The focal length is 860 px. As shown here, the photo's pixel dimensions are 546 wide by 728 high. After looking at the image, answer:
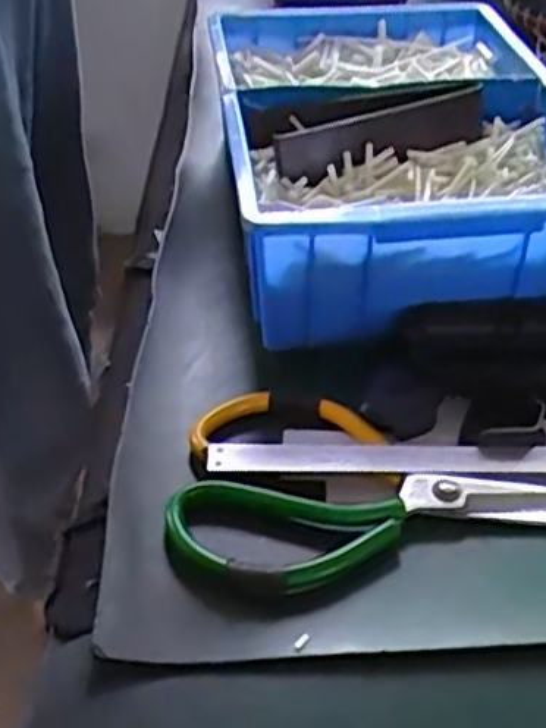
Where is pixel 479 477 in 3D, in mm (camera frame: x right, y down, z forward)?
(92, 51, 380)

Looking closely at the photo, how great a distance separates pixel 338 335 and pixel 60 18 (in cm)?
51.9

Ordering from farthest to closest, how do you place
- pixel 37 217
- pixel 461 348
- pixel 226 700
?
1. pixel 37 217
2. pixel 461 348
3. pixel 226 700

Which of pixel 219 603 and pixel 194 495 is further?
pixel 194 495

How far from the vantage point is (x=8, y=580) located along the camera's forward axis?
103.8 centimetres

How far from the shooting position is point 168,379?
1.485ft

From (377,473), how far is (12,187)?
498mm

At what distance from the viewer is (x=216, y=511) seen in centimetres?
37.3

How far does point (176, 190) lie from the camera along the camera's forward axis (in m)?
0.584

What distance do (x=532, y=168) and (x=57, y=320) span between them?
1.737 feet

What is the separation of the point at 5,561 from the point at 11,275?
1.275 feet

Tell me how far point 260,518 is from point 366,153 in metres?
0.225

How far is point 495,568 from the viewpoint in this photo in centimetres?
35.2

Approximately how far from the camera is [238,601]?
1.108ft

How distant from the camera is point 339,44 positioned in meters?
0.624

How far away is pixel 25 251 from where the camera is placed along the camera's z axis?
796 millimetres

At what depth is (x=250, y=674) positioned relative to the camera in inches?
12.56

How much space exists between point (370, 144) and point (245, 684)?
30.2 cm

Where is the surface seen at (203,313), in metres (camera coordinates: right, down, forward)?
(-0.039, -0.028, 0.487)

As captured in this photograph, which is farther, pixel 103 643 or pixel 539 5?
pixel 539 5

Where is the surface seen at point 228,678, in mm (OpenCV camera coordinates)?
(-17, 117, 318)

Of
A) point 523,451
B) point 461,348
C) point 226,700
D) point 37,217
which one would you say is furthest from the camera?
point 37,217
